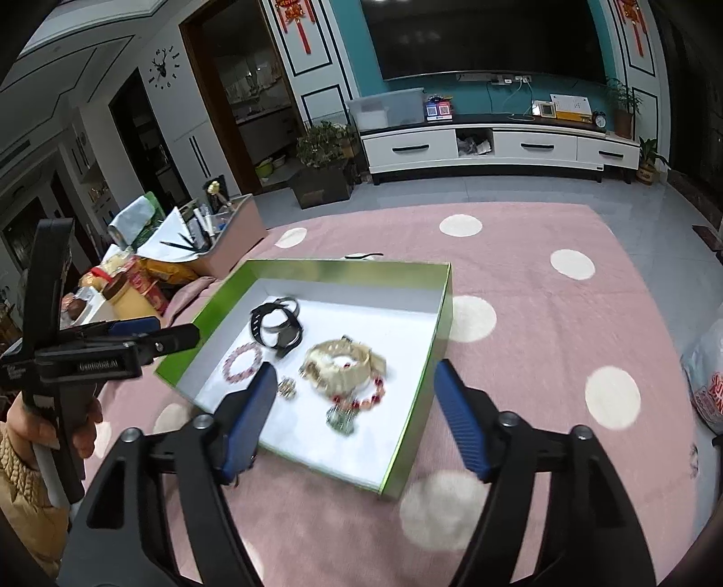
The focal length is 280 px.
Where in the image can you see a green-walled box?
(434, 325)

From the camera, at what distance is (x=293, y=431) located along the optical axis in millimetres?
242

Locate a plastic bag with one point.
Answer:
(710, 384)

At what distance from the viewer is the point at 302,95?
1711mm

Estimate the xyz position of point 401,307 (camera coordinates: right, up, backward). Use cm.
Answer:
(5.1, -1.7, -31.9)

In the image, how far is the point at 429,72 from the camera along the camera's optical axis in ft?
4.49

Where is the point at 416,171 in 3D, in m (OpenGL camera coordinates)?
(0.395, 0.812, -1.700)

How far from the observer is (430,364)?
0.19 m

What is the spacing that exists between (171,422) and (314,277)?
277mm

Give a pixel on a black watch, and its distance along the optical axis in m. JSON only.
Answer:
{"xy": [277, 330], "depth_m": 0.350}

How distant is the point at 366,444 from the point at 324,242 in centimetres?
36.7

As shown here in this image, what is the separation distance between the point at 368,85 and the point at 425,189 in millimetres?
912

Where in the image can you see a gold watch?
(344, 361)

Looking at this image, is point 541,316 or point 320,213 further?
point 320,213

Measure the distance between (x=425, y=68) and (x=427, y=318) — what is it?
6.194 ft

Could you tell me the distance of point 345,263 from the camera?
305 mm

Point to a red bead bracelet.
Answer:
(362, 398)

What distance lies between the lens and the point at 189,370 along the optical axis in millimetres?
290

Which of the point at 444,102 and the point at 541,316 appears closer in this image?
the point at 541,316

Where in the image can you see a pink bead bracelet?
(243,360)

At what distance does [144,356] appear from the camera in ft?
0.43

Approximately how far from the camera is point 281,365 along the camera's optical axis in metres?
0.31

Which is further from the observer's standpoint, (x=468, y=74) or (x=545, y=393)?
(x=468, y=74)
